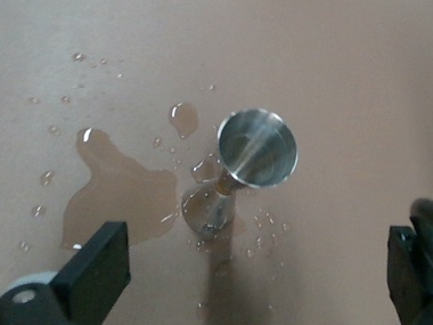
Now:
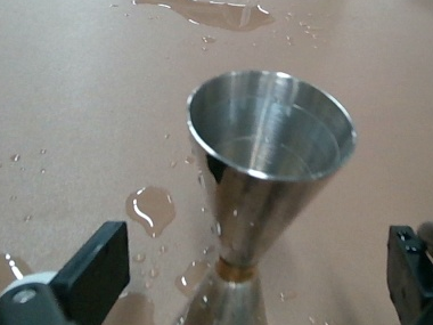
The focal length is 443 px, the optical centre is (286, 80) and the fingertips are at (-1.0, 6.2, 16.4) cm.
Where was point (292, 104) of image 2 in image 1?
[276, 130]
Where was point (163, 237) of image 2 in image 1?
[188, 140]
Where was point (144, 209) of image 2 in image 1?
[178, 117]
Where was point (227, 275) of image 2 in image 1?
[219, 189]
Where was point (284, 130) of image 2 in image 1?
[270, 140]
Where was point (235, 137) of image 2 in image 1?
[239, 133]
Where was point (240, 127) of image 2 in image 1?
[243, 129]
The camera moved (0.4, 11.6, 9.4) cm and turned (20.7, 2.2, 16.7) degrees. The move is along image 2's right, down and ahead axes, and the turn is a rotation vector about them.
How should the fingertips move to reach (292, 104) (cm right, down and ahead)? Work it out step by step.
Same point in image 1: (276, 130)
Lens distortion: small
With the camera's turn undone = (276, 130) rotated by (-20.7, -2.2, -16.7) degrees = (299, 308)
Shift in y = 308 - 104 = 204 px
Pixels from centre = 308 - 80 = 228 px
Depth = (focal length × move down - pixels from centre × move ahead) / shift = (443 × 11.6 - 228 × 9.4) / 204 = (5138.8 - 2143.2) / 204 = 2995.6 / 204 = 14.7 cm
Right of the camera = (x - centre x) × depth / focal length = (292 - 286) × 14.7 / 443 = 0.2 cm
Down from the camera = (y - centre y) × depth / focal length = (104 - 80) × 14.7 / 443 = 0.8 cm
Offset = (right, down, depth) - fingertips = (0.2, 0.8, 14.7) - (-1.0, 6.2, 16.4) = (1.2, -5.4, -1.7) cm
Between the fingers? no
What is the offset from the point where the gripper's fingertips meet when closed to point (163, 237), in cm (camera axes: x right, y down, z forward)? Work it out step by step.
Same point in image 1: (188, 140)
Lens distortion: small
With the camera's turn undone = (188, 140) rotated by (-20.7, -2.2, -16.7) degrees = (205, 353)
Shift in y = 353 - 237 = 116 px
Pixels from centre = 353 - 80 = 273 px
Depth = (focal length × move down - pixels from centre × move ahead) / shift = (443 × 11.6 - 273 × 9.4) / 116 = (5138.8 - 2566.2) / 116 = 2572.6 / 116 = 22.2 cm
Right of the camera = (x - centre x) × depth / focal length = (163 - 286) × 22.2 / 443 = -6.2 cm
Down from the camera = (y - centre y) × depth / focal length = (237 - 80) × 22.2 / 443 = 7.9 cm
Offset = (right, down, depth) - fingertips = (-6.2, 7.9, 22.2) - (-1.0, 6.2, 16.4) = (-5.2, 1.7, 5.8) cm
Between the fingers? no
